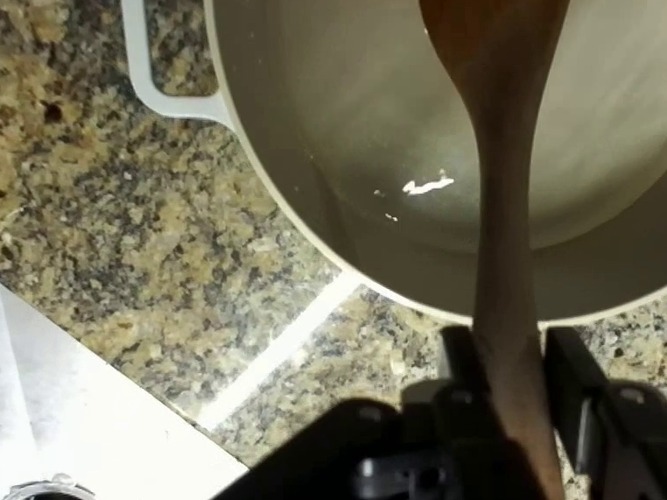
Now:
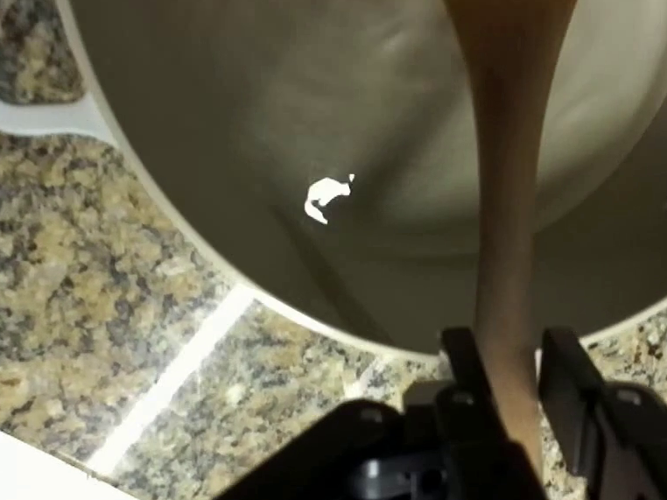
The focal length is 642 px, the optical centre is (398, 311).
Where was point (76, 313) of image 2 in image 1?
[182, 275]
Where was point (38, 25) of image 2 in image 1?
[184, 50]
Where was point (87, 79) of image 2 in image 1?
[221, 79]
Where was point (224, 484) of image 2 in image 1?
[280, 438]
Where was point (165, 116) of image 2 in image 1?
[270, 116]
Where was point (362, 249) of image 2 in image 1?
[415, 240]
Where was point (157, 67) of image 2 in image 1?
[268, 81]
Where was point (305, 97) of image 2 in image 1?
[381, 114]
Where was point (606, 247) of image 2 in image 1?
[620, 252]
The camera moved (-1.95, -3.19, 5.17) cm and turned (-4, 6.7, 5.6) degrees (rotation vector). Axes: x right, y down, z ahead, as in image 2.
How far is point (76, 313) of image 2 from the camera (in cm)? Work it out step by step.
Same point in image 1: (182, 275)
Lens distortion: small
Without the rotation = (182, 275) rotated by (4, -6.7, -5.6) degrees = (88, 253)
Disparity in y = 253 − 313 = -60 px
Pixels from centre = 253 − 311 = -58 px
Depth = (focal length × move down − pixels from centre × move ahead) / disparity = (642 × (-3.19) − (-58) × 5.17) / (-60) = (-2047.98 − (-299.86)) / (-60) = -1748.12 / (-60) = 29.1 cm
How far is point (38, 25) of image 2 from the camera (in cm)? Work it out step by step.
Same point in image 1: (184, 50)
Lens distortion: small
Without the rotation = (184, 50) rotated by (4, -6.7, -5.6) degrees = (59, 9)
Disparity in x = 59 − 38 = 21 px
Pixels from centre = 59 − 398 = -339 px
Depth = (focal length × move right − pixels from centre × move ahead) / disparity = (642 × (-1.95) − (-339) × 5.17) / 21 = (-1251.9 − (-1752.63)) / 21 = 500.73 / 21 = 23.8 cm
